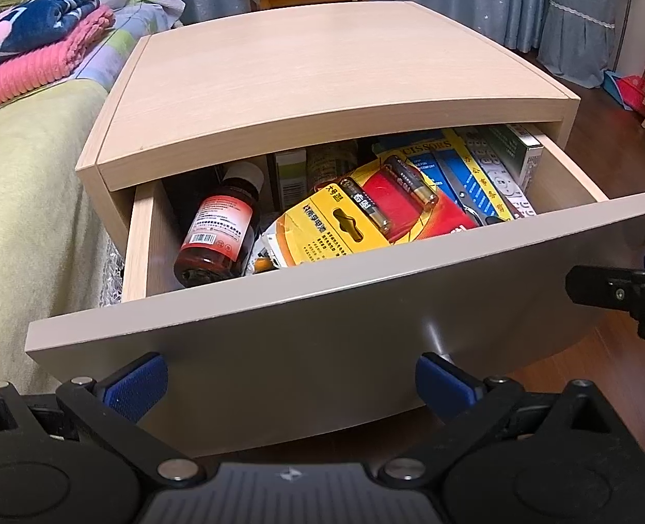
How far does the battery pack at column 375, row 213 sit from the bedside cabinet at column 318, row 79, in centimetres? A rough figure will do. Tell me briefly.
About 11 centimetres apart.
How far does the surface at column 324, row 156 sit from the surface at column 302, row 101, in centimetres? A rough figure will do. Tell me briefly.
About 6 centimetres apart.
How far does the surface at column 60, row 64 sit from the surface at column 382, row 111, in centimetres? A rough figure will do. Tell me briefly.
About 67 centimetres apart.
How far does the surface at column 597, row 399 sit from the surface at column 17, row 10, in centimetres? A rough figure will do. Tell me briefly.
About 93 centimetres apart.
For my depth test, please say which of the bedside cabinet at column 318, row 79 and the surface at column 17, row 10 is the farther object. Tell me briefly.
The surface at column 17, row 10 is more distant.
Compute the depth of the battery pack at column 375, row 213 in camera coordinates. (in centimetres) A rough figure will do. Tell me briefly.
Roughly 25 centimetres.
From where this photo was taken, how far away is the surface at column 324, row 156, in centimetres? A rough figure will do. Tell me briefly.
Depth: 29 centimetres.
